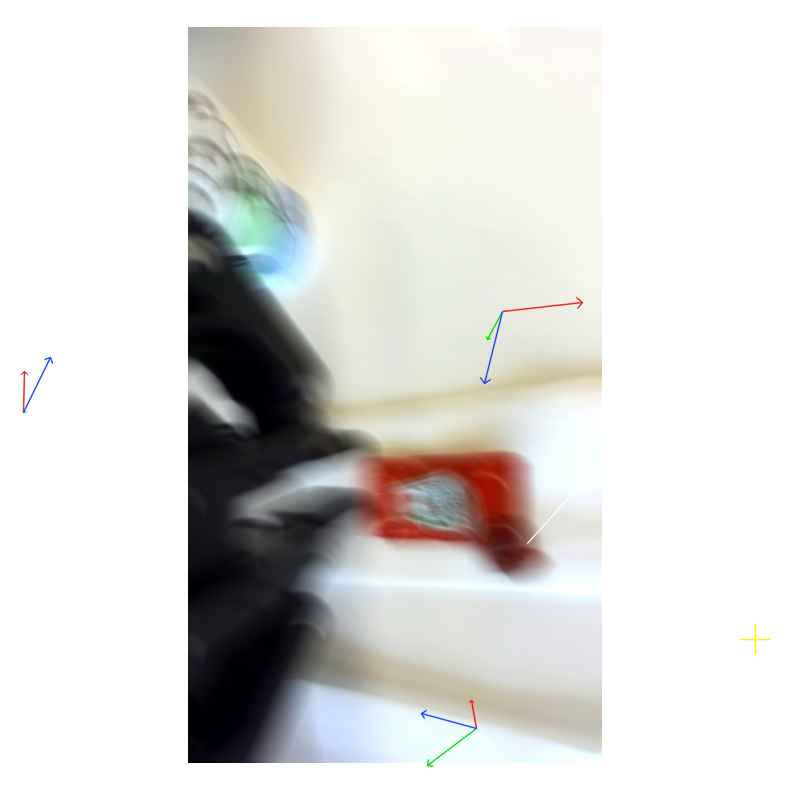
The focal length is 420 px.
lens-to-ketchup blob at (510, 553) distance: 17cm
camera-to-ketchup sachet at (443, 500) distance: 19cm
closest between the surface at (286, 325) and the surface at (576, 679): the surface at (286, 325)
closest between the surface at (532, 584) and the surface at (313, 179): the surface at (532, 584)
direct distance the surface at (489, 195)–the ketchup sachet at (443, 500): 14cm
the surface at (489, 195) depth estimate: 19cm
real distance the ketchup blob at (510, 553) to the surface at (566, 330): 9cm
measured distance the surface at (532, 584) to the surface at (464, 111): 21cm
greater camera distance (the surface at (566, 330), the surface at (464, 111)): the surface at (464, 111)
